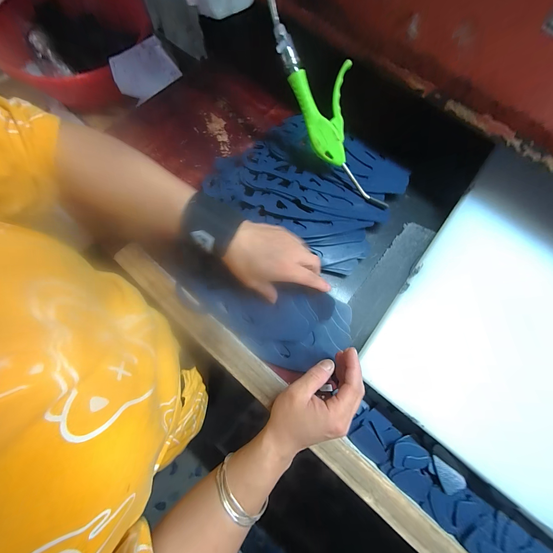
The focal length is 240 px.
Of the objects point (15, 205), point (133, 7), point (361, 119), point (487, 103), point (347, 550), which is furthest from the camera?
point (347, 550)

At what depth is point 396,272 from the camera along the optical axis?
35.3cm

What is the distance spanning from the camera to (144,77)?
59.9cm

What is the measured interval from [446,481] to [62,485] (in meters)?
0.370

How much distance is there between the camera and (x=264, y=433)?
24.4 cm

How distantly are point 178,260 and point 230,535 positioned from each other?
1.003 feet

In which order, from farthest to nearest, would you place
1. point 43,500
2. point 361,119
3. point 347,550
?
point 347,550
point 361,119
point 43,500

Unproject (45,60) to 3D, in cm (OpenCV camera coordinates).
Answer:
(-65.2, -60.9, 67.3)

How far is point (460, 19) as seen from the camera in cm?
27.2

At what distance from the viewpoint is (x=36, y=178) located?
0.664 feet

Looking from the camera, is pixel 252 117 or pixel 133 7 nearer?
pixel 252 117

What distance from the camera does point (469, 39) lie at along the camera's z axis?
0.275 metres

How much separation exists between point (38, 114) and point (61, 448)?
0.852 feet

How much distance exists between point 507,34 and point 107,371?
1.661ft

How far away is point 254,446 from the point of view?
247mm

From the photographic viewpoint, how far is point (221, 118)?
17.60 inches

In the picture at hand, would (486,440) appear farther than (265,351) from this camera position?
Yes

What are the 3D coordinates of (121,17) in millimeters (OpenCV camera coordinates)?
(-447, -745, 687)

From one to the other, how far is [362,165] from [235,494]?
0.467 metres

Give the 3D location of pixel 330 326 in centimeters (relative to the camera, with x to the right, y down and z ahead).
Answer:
(7.3, 6.7, 32.2)

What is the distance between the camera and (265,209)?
34.5cm

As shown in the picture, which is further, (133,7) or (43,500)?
(133,7)

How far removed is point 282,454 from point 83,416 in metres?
0.177
